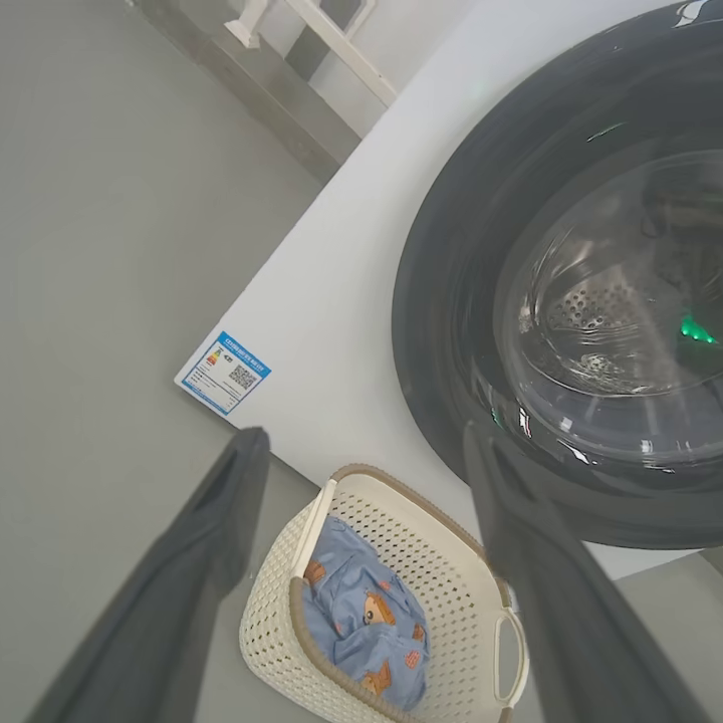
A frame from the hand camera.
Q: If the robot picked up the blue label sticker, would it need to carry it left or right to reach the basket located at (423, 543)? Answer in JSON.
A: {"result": "right"}
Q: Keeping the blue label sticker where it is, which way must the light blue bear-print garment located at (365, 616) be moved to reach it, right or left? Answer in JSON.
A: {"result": "left"}
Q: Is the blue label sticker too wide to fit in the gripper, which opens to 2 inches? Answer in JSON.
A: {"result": true}
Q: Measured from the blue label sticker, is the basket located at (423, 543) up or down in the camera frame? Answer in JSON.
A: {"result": "down"}
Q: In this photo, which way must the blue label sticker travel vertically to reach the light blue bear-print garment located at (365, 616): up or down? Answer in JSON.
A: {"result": "down"}
